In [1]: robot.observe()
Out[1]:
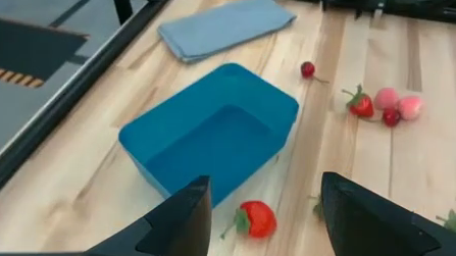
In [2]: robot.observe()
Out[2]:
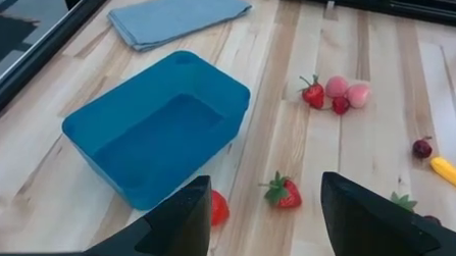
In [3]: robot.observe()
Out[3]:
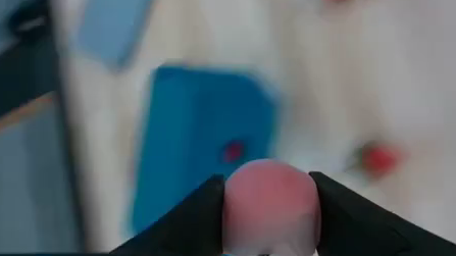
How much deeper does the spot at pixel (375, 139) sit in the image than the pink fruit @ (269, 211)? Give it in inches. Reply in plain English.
That's about 8 inches.
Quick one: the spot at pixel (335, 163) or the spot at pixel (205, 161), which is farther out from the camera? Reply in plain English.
Probably the spot at pixel (205, 161).
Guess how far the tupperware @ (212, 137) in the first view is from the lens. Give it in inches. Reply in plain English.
18 inches.
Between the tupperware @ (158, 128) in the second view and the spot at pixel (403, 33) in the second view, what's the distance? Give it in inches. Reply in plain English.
Just about 19 inches.
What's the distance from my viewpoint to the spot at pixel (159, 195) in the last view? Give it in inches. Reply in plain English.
Its depth is about 15 inches.
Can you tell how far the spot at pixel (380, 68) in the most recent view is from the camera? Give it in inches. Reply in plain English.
Maybe 12 inches.
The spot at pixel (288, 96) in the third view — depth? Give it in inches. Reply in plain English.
Its depth is about 13 inches.
